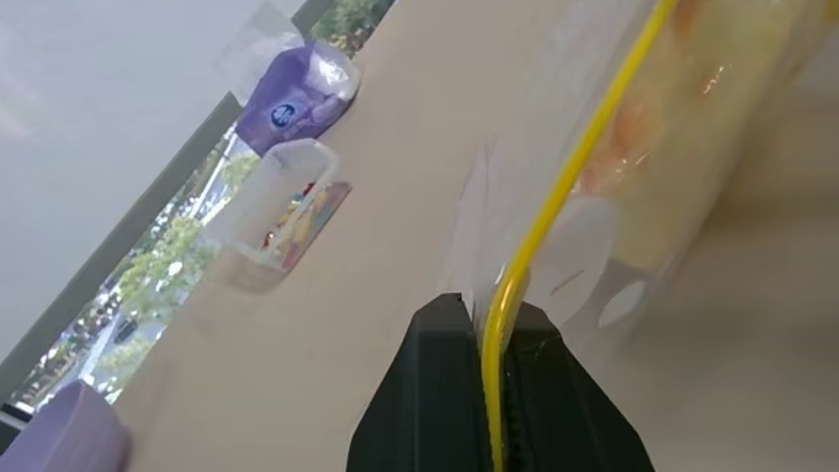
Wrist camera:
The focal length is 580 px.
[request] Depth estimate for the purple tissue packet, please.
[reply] It's 50.1 cm away.
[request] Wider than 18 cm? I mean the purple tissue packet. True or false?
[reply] False.
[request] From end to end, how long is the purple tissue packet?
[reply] 11.8 cm.
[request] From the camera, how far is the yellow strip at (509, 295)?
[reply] Close to 7.7 cm.
